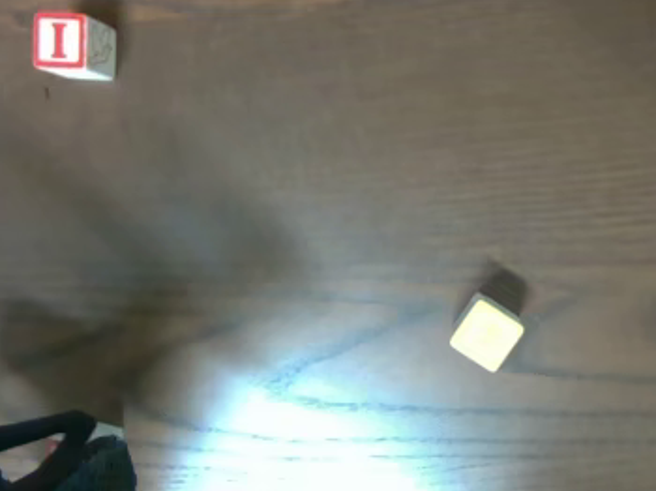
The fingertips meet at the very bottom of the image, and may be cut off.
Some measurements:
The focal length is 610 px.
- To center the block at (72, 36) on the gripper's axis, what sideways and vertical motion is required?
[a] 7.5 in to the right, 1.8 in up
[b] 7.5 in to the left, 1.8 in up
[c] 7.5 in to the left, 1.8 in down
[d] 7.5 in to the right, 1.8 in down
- [b]
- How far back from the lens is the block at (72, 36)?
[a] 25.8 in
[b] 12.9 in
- [b]
